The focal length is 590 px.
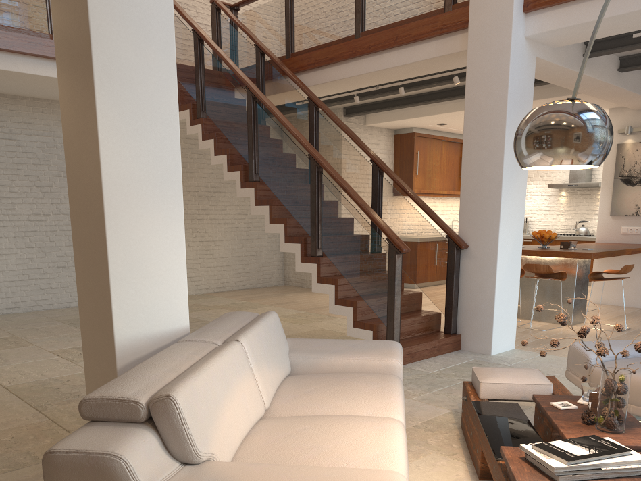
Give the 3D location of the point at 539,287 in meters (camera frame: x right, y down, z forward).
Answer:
(2.76, 0.59, 7.44)

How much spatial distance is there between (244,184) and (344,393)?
4.11 m

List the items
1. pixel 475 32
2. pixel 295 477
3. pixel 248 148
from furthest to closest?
pixel 248 148
pixel 475 32
pixel 295 477

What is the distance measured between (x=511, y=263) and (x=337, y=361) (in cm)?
285

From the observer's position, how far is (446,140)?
1137cm

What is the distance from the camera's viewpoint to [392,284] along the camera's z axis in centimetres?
520

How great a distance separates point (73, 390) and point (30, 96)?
17.1ft

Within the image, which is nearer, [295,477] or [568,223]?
[295,477]

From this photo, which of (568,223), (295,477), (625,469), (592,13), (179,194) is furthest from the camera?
(568,223)

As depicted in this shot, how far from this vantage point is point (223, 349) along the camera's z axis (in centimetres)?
255

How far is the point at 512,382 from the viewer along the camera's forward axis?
325cm

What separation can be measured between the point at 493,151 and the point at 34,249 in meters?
6.24

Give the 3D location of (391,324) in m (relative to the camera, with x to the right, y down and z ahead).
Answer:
(0.63, 0.75, 5.21)

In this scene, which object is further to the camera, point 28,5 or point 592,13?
point 28,5

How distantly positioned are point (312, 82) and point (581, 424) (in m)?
5.86

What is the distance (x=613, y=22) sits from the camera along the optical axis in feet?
17.1

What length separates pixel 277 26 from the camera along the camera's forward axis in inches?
320

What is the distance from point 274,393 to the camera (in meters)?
3.00

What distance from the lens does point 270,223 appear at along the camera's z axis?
6402mm

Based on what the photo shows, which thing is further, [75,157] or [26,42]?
[26,42]

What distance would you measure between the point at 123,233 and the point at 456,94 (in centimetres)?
658

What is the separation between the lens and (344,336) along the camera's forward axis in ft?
21.3

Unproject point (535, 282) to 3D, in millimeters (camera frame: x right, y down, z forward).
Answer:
(2653, 512, 7276)
